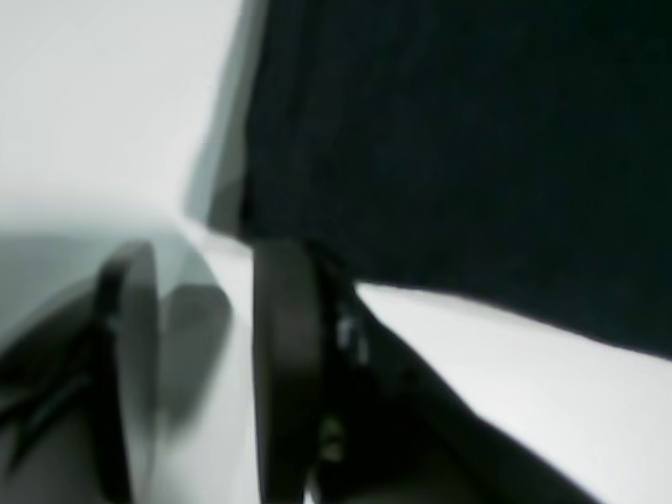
| measured distance the spot at (277,220) to the spot at (607,188) (centimeters) | 8 |
| the spot at (140,144) observed depth (centimeters) | 12 |
| the spot at (129,97) distance from lens (centimeters) | 13 |
| the spot at (277,220) z-depth (centimeters) | 13 |
| the spot at (334,164) depth estimate (centimeters) | 14 |
| the spot at (427,36) z-depth (centimeters) | 15 |
